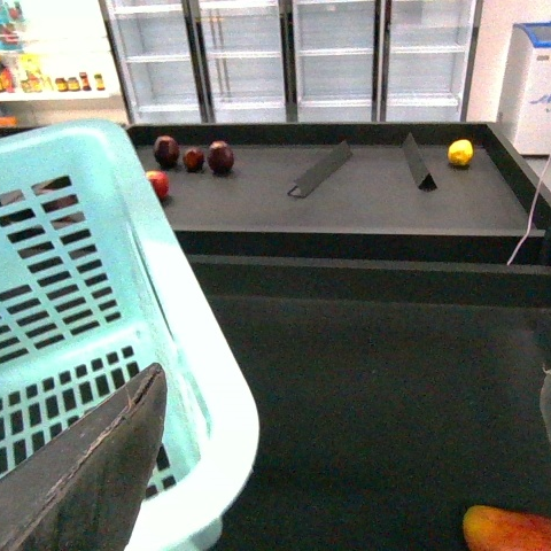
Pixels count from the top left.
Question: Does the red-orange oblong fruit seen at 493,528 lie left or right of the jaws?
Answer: right

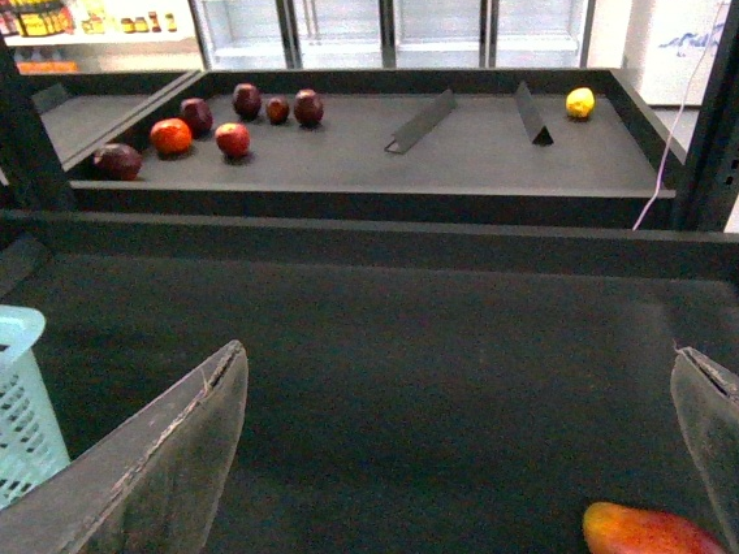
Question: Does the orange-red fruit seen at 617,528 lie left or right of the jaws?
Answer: right

